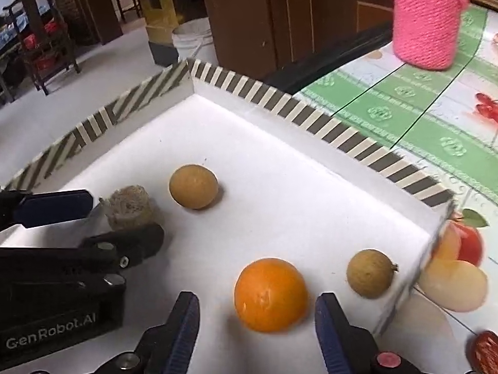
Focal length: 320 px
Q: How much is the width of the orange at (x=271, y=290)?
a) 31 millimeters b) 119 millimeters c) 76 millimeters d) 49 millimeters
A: a) 31 millimeters
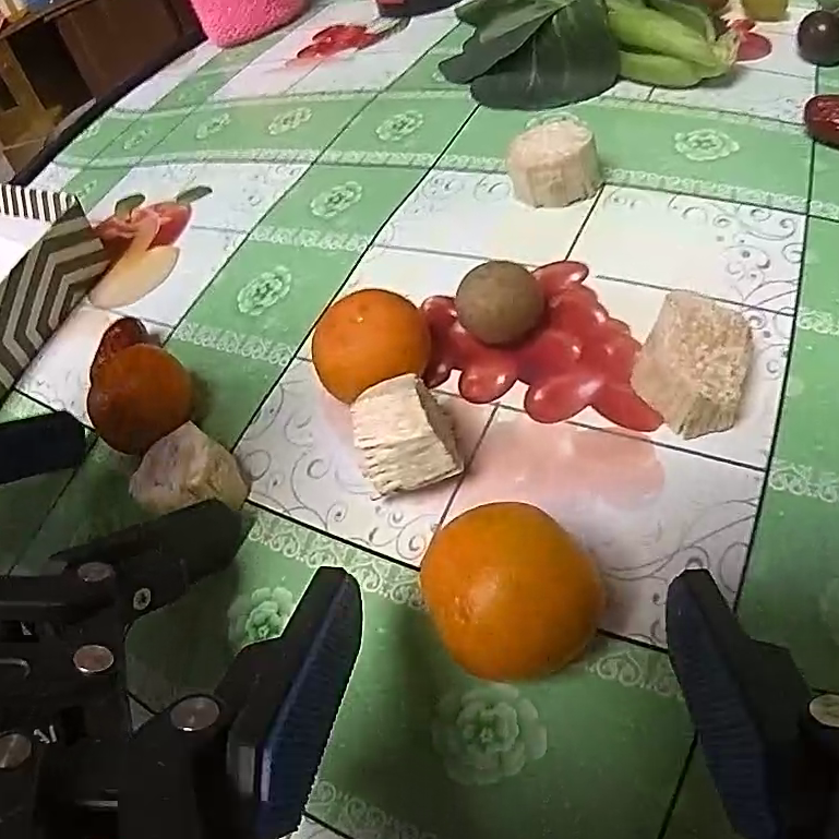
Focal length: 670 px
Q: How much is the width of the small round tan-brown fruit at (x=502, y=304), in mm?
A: 21 millimeters
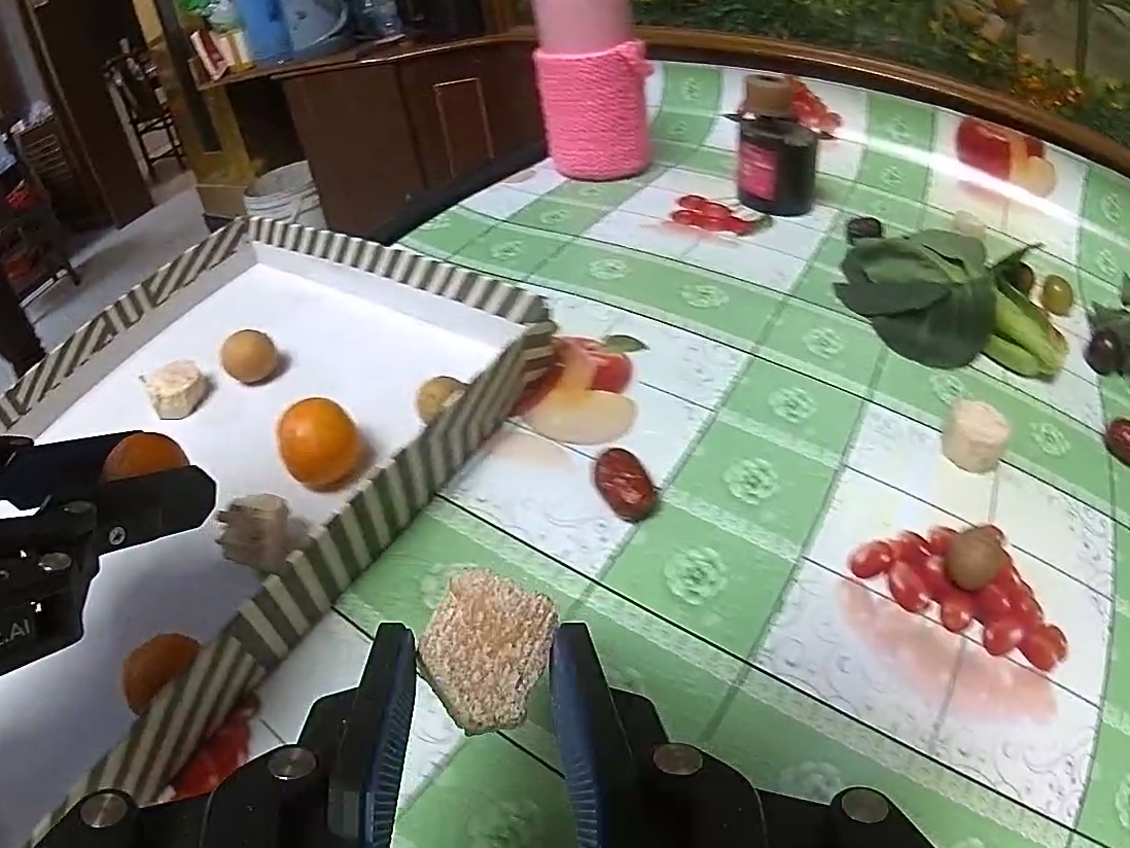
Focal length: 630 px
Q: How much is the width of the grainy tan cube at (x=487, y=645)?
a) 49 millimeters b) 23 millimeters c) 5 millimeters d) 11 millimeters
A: b) 23 millimeters
